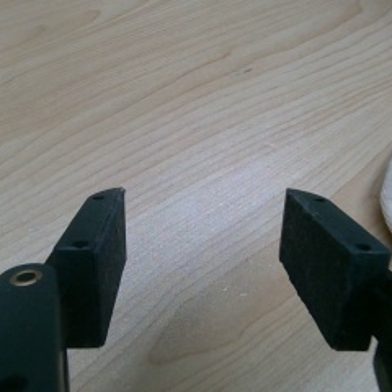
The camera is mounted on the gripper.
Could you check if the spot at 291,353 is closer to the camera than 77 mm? nope
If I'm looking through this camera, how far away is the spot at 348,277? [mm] Approximately 73 mm.
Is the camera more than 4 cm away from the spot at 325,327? yep
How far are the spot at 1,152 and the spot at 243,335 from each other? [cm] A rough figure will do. Looks like 14 cm.
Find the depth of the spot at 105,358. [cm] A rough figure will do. Depth: 12 cm.
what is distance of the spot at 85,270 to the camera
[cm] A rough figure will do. It's about 7 cm away.
